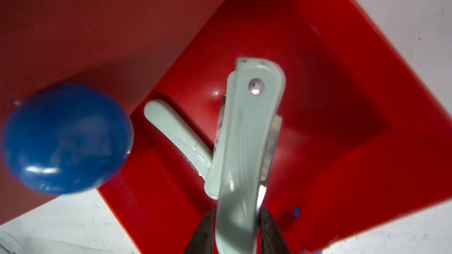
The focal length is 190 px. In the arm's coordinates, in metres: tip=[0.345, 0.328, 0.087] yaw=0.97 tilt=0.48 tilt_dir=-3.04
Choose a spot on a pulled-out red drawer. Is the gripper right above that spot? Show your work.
Pulled-out red drawer: at (354, 110)
Going straight down, the gripper lands at: (238, 224)
Offset right in the picture ≈ 0.062 m
Offset up in the picture ≈ 0.051 m
Picture right, in the arm's axes = (cos(yaw), sin(yaw)) = (cos(0.97), sin(0.97)) = (0.565, 0.825)
Picture up, in the arm's axes = (-sin(yaw), cos(yaw)) = (-0.825, 0.565)
Move = offset right × picture right + offset up × picture up = 0.062 × (0.565, 0.825) + 0.051 × (-0.825, 0.565) = (-0.007, 0.080) m
New position = tip + move = (0.345, 0.328) + (-0.007, 0.080) = (0.338, 0.408) m
Length of the move = √((-0.007)² + 0.080²) = 0.080 m
Lined up (within 0.02 m)? 0.080 ≥ 0.02, so no
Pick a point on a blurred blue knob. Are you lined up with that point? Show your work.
Blurred blue knob: at (66, 136)
Going straight down, the gripper lands at: (238, 224)
Offset right in the picture ≈ -0.029 m
Offset up in the picture ≈ 0.049 m
Picture right, in the arm's axes = (cos(yaw), sin(yaw)) = (cos(0.97), sin(0.97)) = (0.565, 0.825)
Picture up, in the arm's axes = (-sin(yaw), cos(yaw)) = (-0.825, 0.565)
Move = offset right × picture right + offset up × picture up = -0.029 × (0.565, 0.825) + 0.049 × (-0.825, 0.565) = (-0.057, 0.004) m
New position = tip + move = (0.345, 0.328) + (-0.057, 0.004) = (0.288, 0.332) m
Length of the move = √((-0.057)² + 0.004²) = 0.057 m
Lined up (within 0.02 m)? 0.057 ≥ 0.02, so no
